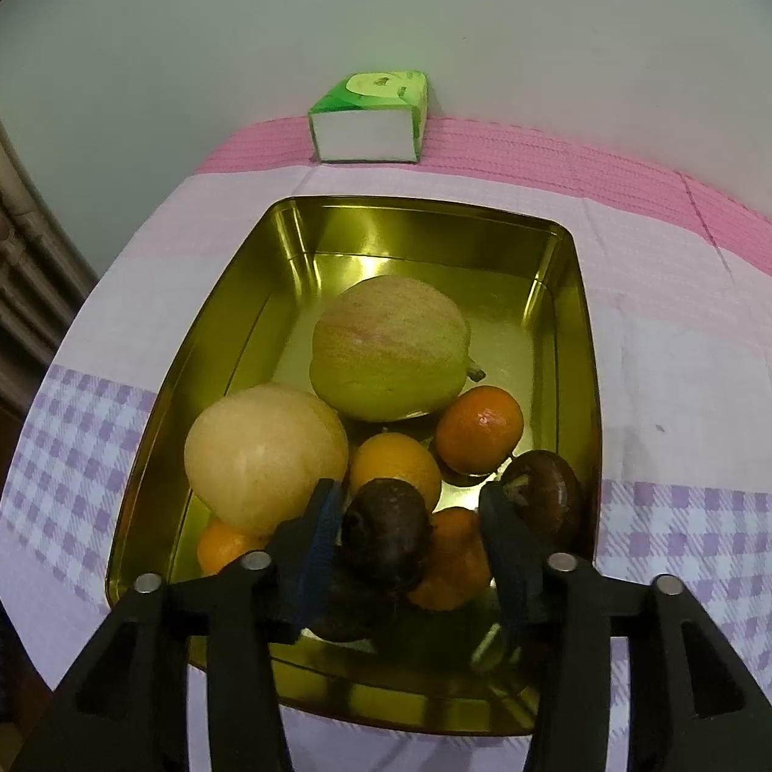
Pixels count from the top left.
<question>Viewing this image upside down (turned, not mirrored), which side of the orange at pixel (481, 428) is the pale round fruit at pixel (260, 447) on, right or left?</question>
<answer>right</answer>
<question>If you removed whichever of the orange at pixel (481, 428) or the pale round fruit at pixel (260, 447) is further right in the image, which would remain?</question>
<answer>the pale round fruit</answer>
